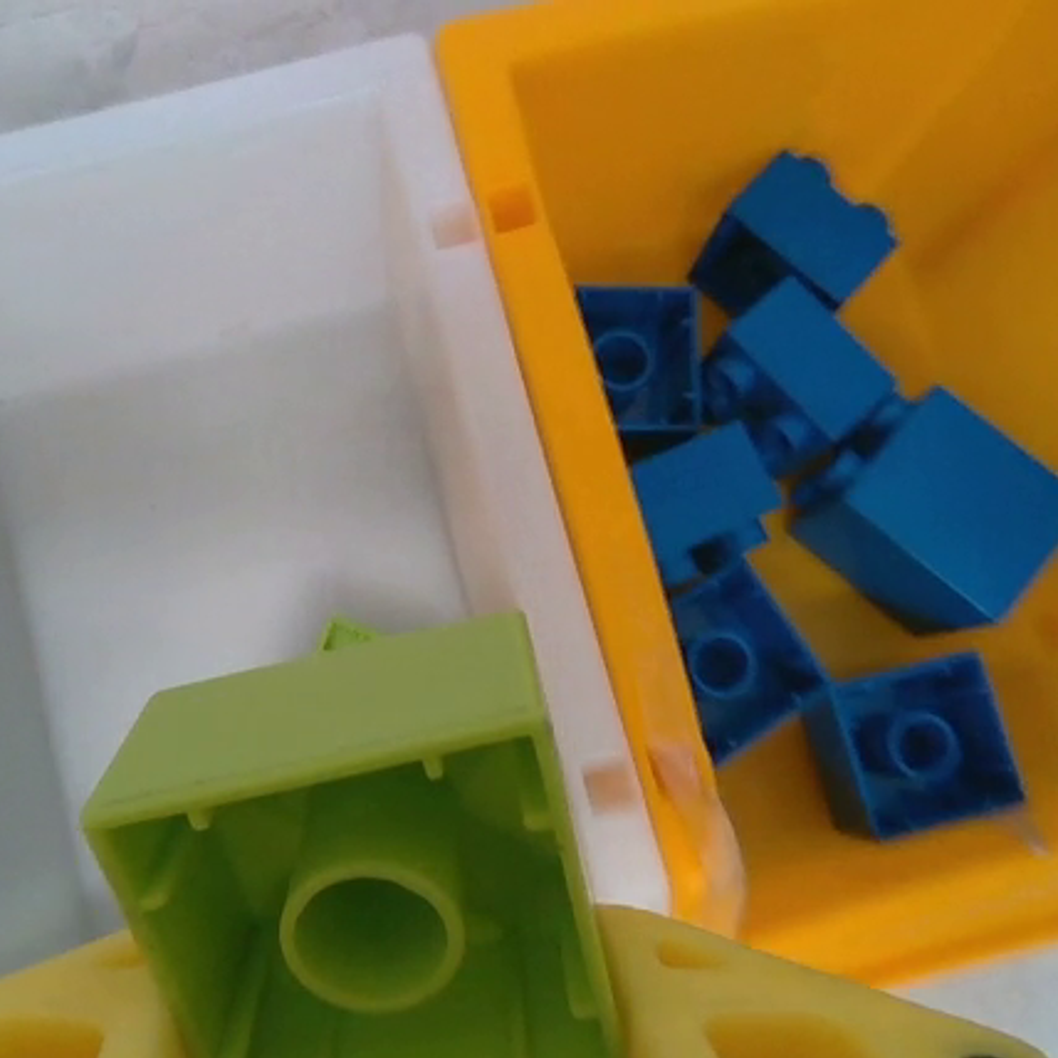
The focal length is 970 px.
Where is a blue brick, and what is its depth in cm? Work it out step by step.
Position in the image: (913, 752)
Edges: (893, 673), (932, 826)
Apparent size = sqrt((932 - 893)**2 + (826 - 673)**2) = 158 px
Actual size ~ 3.1 cm
Depth = focal length * actual size / apparent size = 970 * 3.1 / 158 = 19.0 cm
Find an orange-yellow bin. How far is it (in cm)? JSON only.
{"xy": [1022, 134], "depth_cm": 18.3}
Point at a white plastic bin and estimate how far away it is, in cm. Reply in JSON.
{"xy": [127, 394], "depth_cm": 22.6}
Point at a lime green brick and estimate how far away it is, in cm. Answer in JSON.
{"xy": [330, 834], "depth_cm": 7.6}
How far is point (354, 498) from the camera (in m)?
0.224
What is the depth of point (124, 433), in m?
0.226
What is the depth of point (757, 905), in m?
0.180
